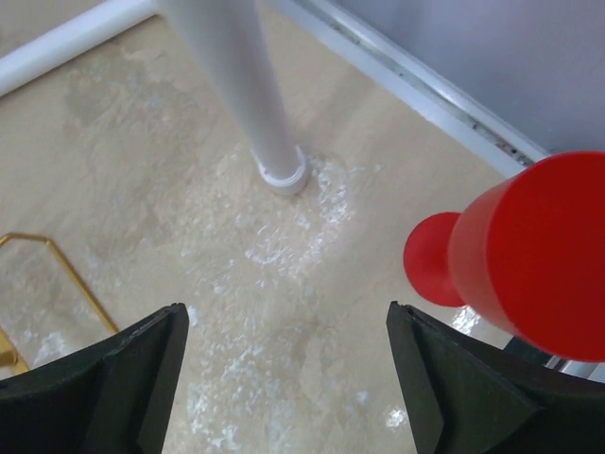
[request] Find the distance between the white post at (236, 77) and the camera. In cm, please.
[reply] 14.6
[request] Who's closer to the camera, the surface at (160, 429) or the surface at (189, 397)?
[reply] surface at (160, 429)
[request] i need the depth for the surface at (521, 244)
In cm, please.
[reply] 16.4
[request] What distance is there between the surface at (247, 404) and the surface at (266, 30)? In cm, please.
[reply] 31.3
[request] does the surface at (266, 30) exceed 30 centimetres in distance from the camera
Write 1 for yes and 0 for no.
[reply] 1
[request] Is the gap between the camera and the surface at (247, 404) smaller than 13 centimetres? Write 1 for yes and 0 for no.
[reply] 0
